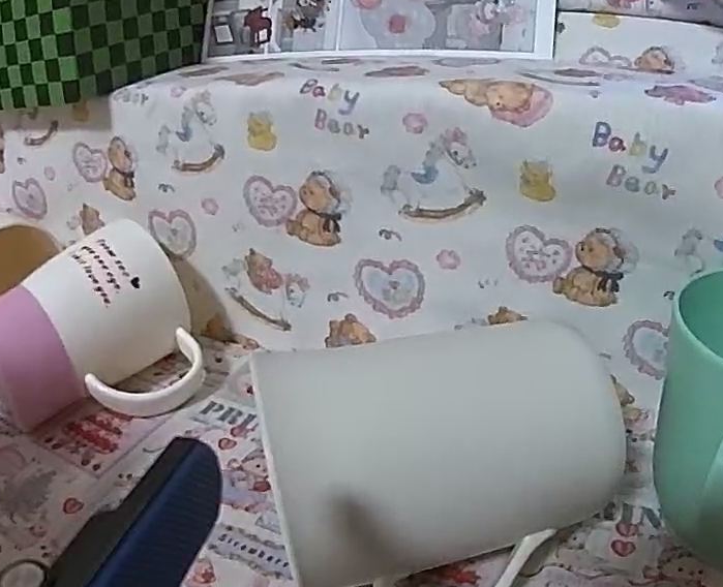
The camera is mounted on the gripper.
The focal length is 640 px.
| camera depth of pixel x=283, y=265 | 32.4cm |
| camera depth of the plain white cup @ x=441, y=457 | 17.8cm |
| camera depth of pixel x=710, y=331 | 21.3cm |
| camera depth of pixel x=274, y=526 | 23.5cm |
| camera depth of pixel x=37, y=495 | 25.0cm |
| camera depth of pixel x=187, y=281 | 35.9cm |
